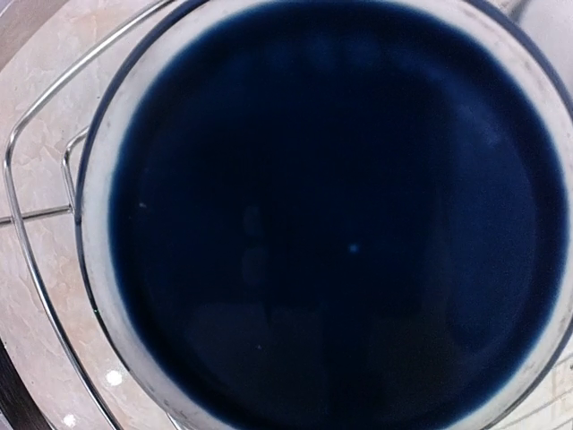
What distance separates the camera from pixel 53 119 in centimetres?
16.9

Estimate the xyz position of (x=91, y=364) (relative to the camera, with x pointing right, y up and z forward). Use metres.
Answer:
(-0.142, -0.108, 0.182)

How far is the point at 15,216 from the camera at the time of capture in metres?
0.182

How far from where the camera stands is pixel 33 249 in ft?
0.593

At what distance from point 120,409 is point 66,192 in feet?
0.533

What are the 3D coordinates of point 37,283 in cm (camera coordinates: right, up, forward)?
(-19.0, -5.1, 18.4)

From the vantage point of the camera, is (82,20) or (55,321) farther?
(55,321)

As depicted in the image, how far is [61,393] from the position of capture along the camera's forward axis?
0.193 m

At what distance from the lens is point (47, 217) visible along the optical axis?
0.577 feet

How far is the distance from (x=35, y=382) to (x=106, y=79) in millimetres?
271

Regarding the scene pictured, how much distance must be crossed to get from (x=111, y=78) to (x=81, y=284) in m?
0.133

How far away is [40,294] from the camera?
0.184 metres

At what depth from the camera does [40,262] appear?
0.181m

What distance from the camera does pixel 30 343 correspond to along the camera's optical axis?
0.633ft

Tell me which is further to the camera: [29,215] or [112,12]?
[29,215]

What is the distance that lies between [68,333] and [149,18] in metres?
0.223

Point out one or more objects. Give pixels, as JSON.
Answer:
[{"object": "navy mug", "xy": [340, 233]}]
